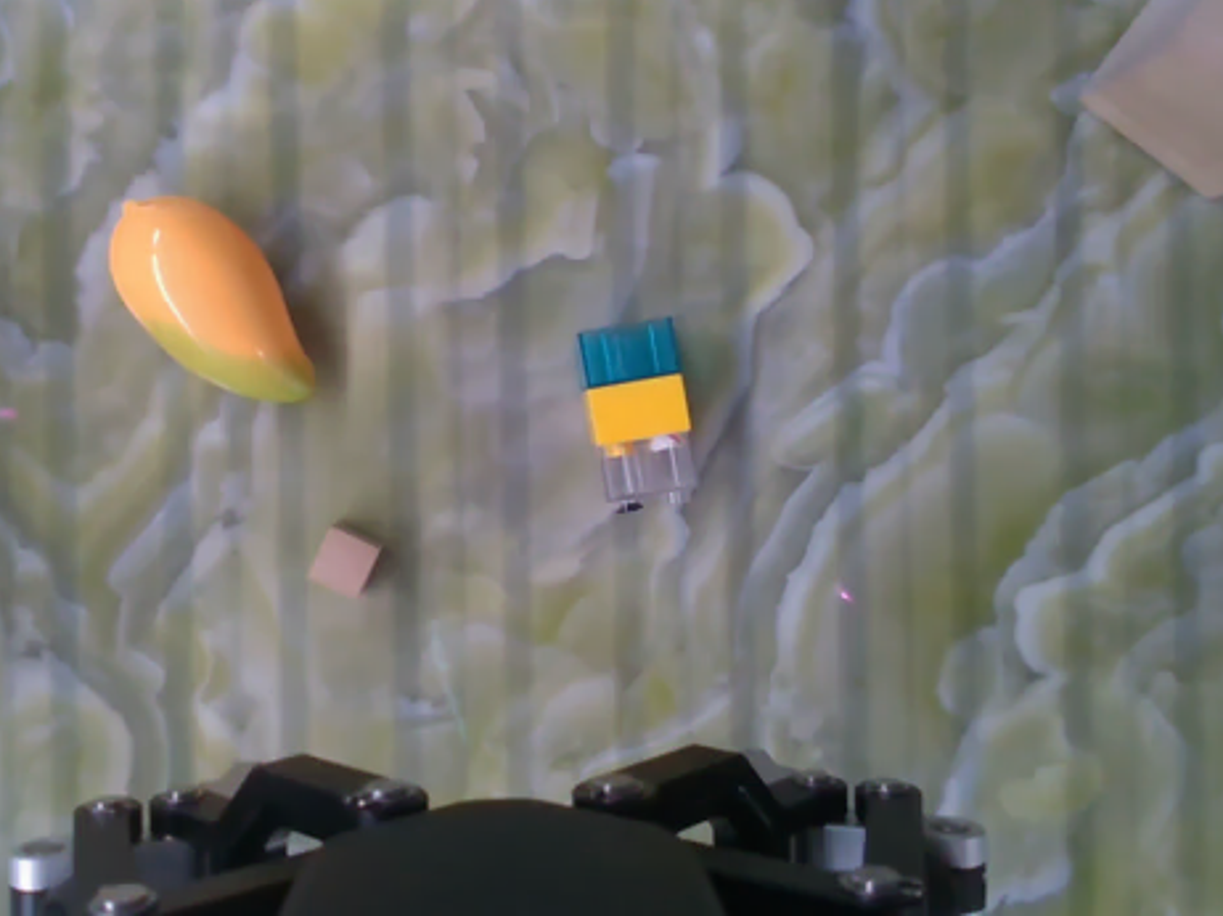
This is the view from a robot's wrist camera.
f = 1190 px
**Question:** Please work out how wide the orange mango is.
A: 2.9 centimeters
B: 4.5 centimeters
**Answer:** B: 4.5 centimeters

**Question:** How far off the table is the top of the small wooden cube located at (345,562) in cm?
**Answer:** 1.9 centimeters.

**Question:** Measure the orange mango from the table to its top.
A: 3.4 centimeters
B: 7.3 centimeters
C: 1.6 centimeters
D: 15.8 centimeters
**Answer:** A: 3.4 centimeters

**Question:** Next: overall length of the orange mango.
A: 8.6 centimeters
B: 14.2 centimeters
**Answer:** A: 8.6 centimeters

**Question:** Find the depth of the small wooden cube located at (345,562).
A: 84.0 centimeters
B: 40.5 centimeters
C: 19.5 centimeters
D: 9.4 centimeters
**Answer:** B: 40.5 centimeters

